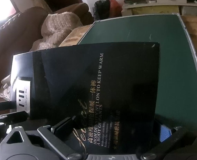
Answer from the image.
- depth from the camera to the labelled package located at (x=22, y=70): 19 cm.
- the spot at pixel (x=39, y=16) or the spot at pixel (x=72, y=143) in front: The spot at pixel (x=72, y=143).
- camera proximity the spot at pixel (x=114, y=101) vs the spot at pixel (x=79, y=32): The spot at pixel (x=114, y=101).
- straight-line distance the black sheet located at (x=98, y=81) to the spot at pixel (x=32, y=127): 12 cm.
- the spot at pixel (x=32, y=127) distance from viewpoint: 16 cm.
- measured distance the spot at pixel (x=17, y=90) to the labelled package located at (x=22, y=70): 4 cm.
